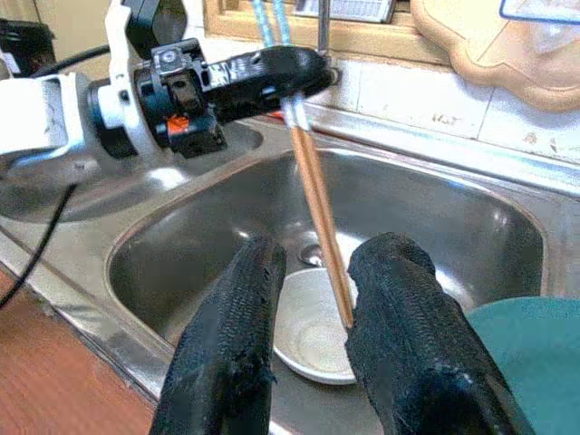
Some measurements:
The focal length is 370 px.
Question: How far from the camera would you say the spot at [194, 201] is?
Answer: Roughly 418mm from the viewpoint.

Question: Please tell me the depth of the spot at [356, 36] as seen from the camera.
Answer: Approximately 545mm.

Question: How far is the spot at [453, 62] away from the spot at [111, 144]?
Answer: It's about 430mm.

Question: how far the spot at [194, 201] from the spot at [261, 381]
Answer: That's roughly 374mm.

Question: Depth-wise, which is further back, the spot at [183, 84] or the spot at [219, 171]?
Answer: Probably the spot at [219, 171].

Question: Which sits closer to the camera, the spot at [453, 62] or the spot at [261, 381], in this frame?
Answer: The nearer one is the spot at [261, 381].

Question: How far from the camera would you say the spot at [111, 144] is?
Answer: It's 204mm away.

